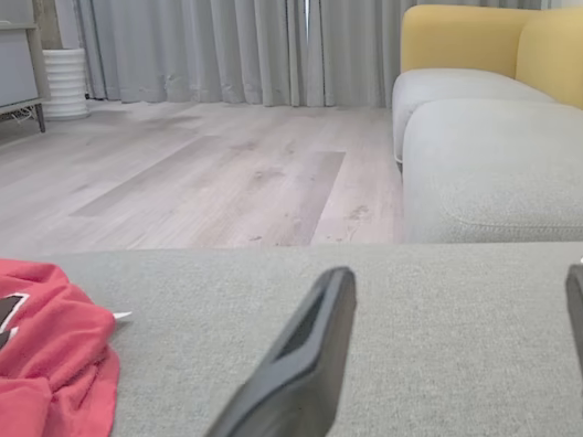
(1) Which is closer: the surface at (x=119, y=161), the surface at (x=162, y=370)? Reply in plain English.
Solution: Of the two, the surface at (x=119, y=161) and the surface at (x=162, y=370), the one nearest the camera is the surface at (x=162, y=370).
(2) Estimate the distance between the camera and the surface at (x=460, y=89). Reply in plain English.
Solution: The surface at (x=460, y=89) has a depth from the camera of 183.2 cm.
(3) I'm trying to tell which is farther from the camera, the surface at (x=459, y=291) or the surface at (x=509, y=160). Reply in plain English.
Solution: For the surface at (x=459, y=291) versus the surface at (x=509, y=160), the deeper object is the surface at (x=509, y=160).
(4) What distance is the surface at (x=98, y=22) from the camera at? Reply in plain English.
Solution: The surface at (x=98, y=22) lies at roughly 394.1 cm from the camera.
